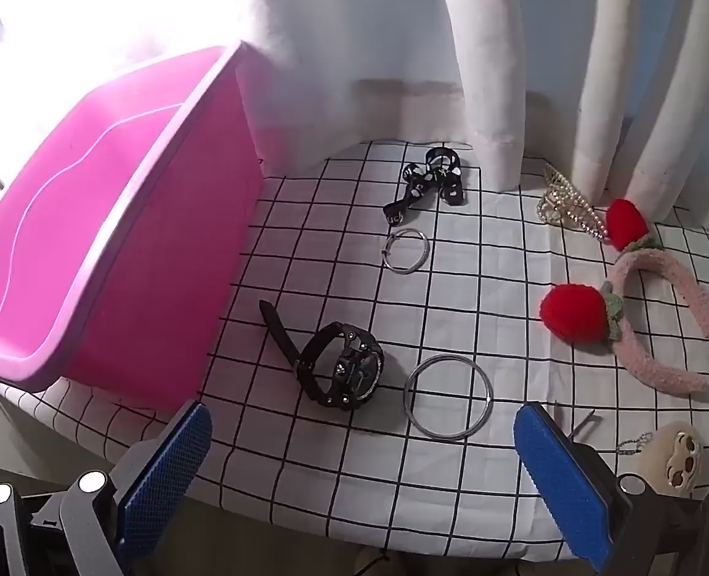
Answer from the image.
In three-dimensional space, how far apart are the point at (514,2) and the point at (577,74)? Estimated: 10.5 cm.
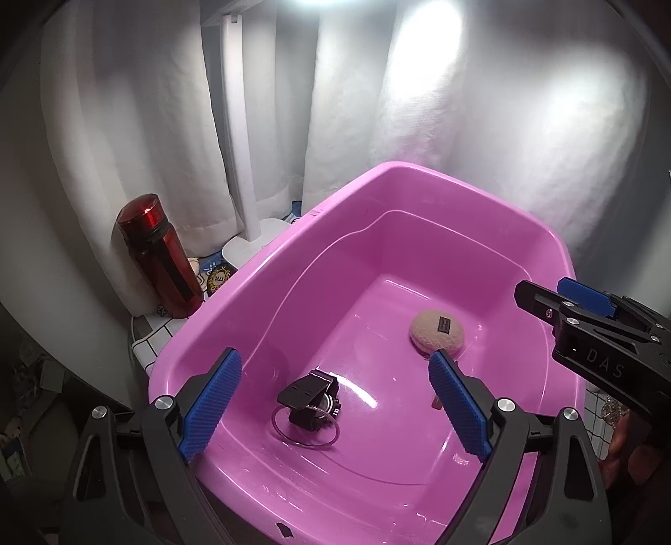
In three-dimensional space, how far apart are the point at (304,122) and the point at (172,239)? Estimated: 32.1 cm.
